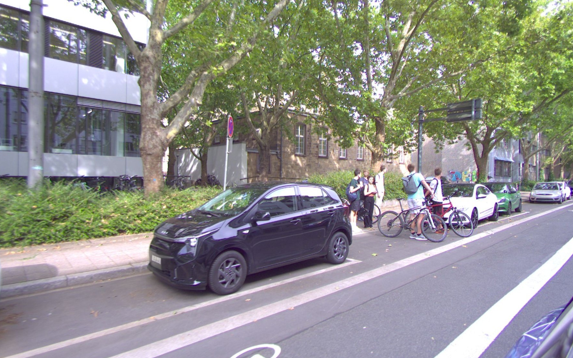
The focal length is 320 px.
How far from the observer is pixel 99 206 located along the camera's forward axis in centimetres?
735

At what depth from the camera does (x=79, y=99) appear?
1728 centimetres

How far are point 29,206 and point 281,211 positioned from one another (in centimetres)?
493

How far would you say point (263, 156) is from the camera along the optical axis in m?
22.3

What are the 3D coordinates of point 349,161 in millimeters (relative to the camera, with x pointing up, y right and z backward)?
(2018, 7463, -38391)

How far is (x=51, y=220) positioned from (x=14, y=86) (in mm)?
13595

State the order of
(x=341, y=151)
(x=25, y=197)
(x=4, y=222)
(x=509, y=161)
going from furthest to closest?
(x=509, y=161) > (x=341, y=151) > (x=25, y=197) > (x=4, y=222)

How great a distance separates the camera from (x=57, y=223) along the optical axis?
6.31 meters

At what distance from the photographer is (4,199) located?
6002 mm

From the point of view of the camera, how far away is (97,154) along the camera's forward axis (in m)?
18.3

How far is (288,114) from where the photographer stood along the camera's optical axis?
25758mm

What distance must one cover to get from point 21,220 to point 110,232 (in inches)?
62.2

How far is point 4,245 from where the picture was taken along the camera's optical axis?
5709 mm

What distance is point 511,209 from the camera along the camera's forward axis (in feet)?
46.0

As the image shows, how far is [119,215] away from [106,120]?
49.8ft

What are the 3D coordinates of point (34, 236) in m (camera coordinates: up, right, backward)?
(-1.05, -4.80, -5.96)

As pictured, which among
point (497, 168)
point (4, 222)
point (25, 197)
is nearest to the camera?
point (4, 222)

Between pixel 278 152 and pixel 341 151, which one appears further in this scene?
pixel 341 151

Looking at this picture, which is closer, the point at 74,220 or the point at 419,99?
the point at 74,220

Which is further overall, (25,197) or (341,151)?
(341,151)

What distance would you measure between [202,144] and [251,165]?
4612 millimetres

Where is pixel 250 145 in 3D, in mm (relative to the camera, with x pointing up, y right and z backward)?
(3389, -3845, -33785)

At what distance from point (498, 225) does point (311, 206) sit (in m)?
7.89
